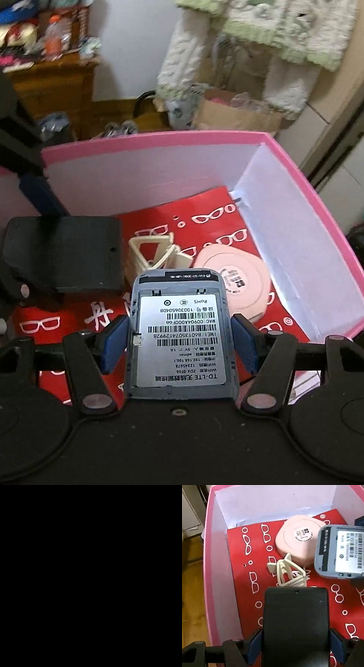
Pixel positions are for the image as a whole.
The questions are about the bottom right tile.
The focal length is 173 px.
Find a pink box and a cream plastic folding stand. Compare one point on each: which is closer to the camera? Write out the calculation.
Pink box: pixel (209, 564), depth ≈ 14.9 cm
Cream plastic folding stand: pixel (289, 572), depth ≈ 20.5 cm
Compare the depths: 14.9 < 20.5
Answer: pink box
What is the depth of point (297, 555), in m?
0.23
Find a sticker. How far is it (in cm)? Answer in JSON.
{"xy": [300, 538], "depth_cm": 23.4}
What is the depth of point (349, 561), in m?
0.16
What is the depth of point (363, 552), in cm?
16.0
